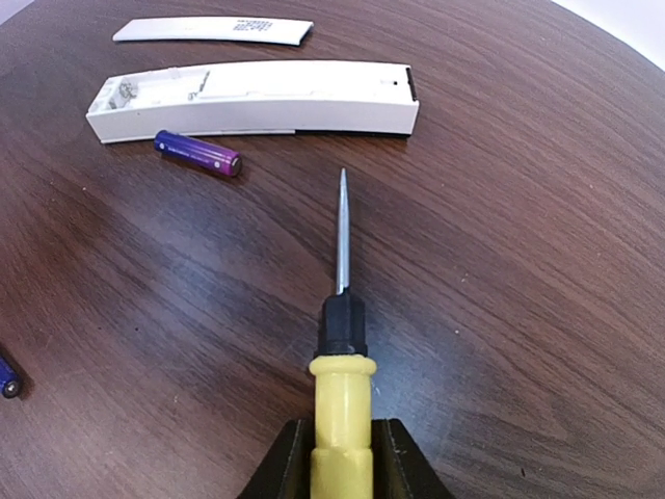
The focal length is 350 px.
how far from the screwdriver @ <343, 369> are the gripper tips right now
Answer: The screwdriver @ <343, 369> sits 22 mm from the gripper's fingertips.
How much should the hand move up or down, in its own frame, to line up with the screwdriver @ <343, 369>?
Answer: The up/down move of the end effector in its own frame that lines it up with the screwdriver @ <343, 369> is 21 mm up.
